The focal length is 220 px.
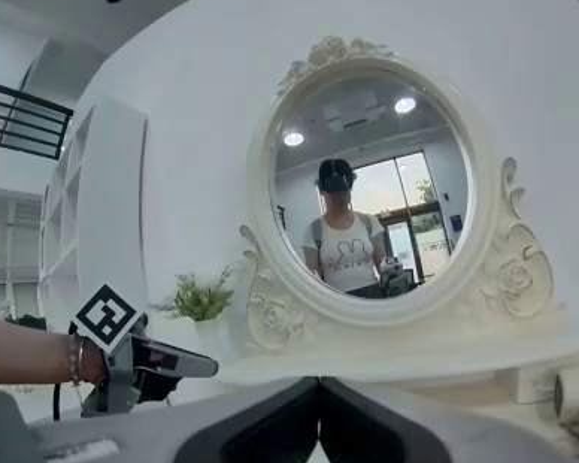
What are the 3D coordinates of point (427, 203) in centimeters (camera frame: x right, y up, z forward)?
(28.5, 6.5, 42.1)

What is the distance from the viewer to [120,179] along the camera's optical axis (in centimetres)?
83.3

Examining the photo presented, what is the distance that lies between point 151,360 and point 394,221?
486 millimetres

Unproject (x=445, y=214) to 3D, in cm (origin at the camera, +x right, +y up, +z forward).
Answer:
(31.4, 4.3, 39.6)

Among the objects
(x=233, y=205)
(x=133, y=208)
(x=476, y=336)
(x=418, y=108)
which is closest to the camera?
(x=476, y=336)

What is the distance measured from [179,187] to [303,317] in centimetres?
61.2

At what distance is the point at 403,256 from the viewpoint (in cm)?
42.3

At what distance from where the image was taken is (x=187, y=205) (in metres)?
0.73

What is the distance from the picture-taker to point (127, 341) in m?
0.21

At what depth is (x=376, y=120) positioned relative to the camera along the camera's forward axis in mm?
498

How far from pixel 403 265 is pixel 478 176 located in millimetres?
231

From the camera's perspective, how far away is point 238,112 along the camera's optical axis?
679 millimetres

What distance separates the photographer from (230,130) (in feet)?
2.23

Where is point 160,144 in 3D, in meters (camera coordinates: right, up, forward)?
(-0.542, 0.373, 0.888)

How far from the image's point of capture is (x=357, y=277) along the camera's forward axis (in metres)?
0.45

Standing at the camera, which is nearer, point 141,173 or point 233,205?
point 233,205

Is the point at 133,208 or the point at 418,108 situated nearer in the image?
the point at 418,108

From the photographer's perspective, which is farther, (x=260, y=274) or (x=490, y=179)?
(x=260, y=274)

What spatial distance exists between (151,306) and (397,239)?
0.86m

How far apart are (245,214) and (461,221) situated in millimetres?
505

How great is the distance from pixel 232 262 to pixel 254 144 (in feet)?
1.03

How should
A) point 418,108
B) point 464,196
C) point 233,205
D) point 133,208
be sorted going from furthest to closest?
point 133,208, point 233,205, point 418,108, point 464,196

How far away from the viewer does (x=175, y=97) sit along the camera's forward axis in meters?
0.90
